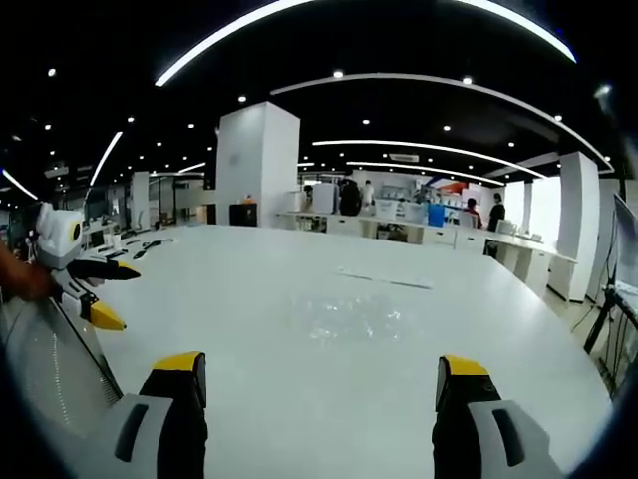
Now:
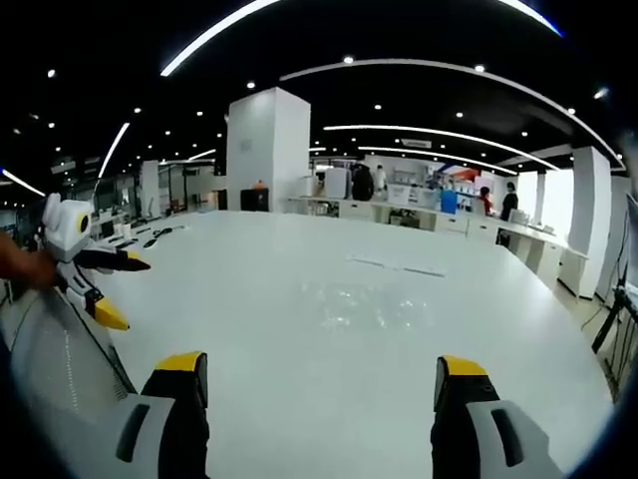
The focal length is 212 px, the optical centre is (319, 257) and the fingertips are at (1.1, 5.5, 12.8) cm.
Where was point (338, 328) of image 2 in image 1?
[327, 340]
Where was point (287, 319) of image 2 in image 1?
[276, 331]
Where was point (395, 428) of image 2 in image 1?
[386, 436]
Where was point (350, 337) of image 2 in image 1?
[340, 348]
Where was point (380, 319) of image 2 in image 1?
[368, 331]
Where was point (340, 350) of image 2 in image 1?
[329, 361]
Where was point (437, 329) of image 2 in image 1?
[426, 339]
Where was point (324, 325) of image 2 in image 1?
[313, 337]
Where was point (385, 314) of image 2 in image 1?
[373, 326]
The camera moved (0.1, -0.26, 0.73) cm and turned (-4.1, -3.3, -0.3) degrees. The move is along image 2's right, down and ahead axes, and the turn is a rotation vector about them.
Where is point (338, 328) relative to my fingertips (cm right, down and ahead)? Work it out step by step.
Same point in image 1: (327, 340)
Lens distortion: small
With the camera's turn undone = (327, 340) rotated by (4.1, 3.3, 0.3) degrees = (339, 323)
Disparity in y = 323 - 328 = -5 px, too small to triangulate
Depth by eye ≈ 32.1 cm
Right of the camera ≈ 3.1 cm
Down from the camera ≈ 11.3 cm
Offset = (right, down, depth) - fingertips = (3.1, 11.3, 32.1) - (1.1, 5.5, 12.8) = (2.0, 5.8, 19.3) cm
Between the fingers? no
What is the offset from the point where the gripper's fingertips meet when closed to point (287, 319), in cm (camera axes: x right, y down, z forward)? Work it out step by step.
Same point in image 1: (276, 331)
Lens distortion: small
With the camera's turn undone = (276, 331) rotated by (4.1, 3.3, 0.3) degrees = (289, 314)
Disparity in y = 314 - 319 = -5 px, too small to triangulate
Depth by eye ≈ 34.0 cm
Right of the camera ≈ -5.3 cm
Down from the camera ≈ 10.4 cm
Offset = (right, down, depth) - fingertips = (-5.3, 10.4, 34.0) - (1.1, 5.5, 12.8) = (-6.4, 4.9, 21.2) cm
Between the fingers? no
